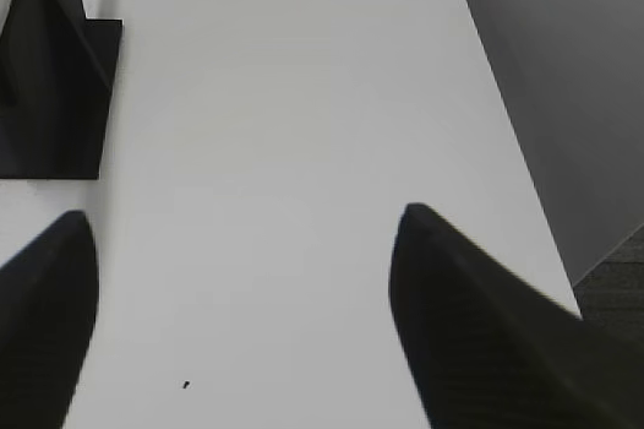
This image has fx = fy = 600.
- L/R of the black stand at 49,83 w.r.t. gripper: left
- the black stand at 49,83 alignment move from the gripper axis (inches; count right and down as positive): -4.8, 2.3
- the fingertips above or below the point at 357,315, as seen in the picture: above
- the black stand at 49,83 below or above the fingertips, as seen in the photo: above
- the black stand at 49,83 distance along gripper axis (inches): 10.5
